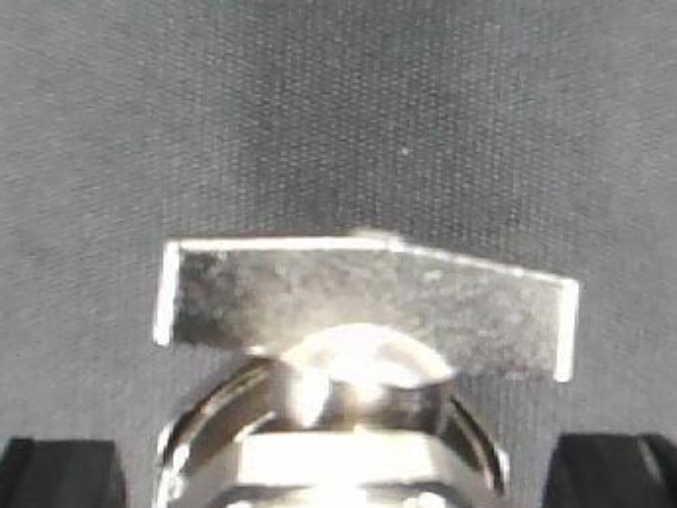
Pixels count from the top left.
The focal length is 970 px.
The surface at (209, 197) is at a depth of 24.3 centimetres.
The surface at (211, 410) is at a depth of 13.2 centimetres.
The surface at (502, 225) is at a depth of 23.9 centimetres.
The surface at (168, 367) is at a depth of 24.6 centimetres.
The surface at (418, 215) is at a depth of 24.0 centimetres.
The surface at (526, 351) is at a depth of 11.6 centimetres.
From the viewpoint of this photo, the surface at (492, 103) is 23.8 centimetres away.
